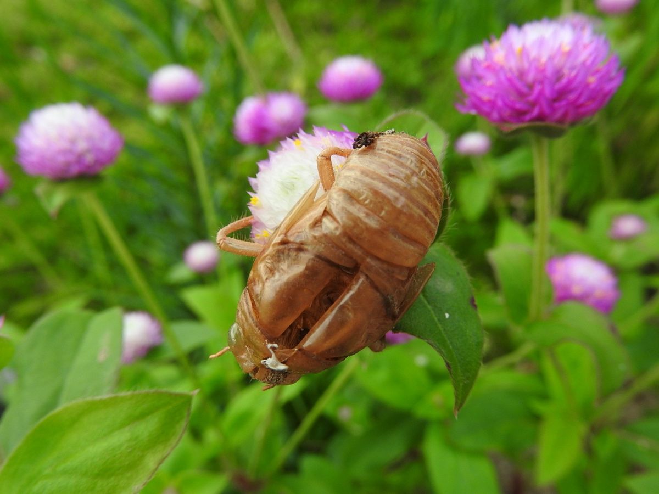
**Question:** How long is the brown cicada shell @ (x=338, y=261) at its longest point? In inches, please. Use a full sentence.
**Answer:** A ruler laid along the brown cicada shell @ (x=338, y=261) would read about 1.2 inches.

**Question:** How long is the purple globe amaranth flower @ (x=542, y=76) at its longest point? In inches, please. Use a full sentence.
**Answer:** A ruler laid along the purple globe amaranth flower @ (x=542, y=76) would read about 0.9 inches.

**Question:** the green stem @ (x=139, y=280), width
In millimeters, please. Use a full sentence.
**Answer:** The width across the green stem @ (x=139, y=280) works out to 2 millimeters.

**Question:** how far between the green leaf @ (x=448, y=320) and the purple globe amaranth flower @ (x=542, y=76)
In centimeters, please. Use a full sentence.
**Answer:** distance from the green leaf @ (x=448, y=320) to the purple globe amaranth flower @ (x=542, y=76) is roughly 4.0 centimeters

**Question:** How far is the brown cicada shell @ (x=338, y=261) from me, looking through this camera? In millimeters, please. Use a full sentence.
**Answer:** From where the picture was taken, the brown cicada shell @ (x=338, y=261) is about 67 millimeters away.

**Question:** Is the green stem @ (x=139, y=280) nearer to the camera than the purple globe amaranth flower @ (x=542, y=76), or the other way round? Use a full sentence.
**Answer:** Of the purple globe amaranth flower @ (x=542, y=76) and the green stem @ (x=139, y=280), nearest the camera position is the purple globe amaranth flower.

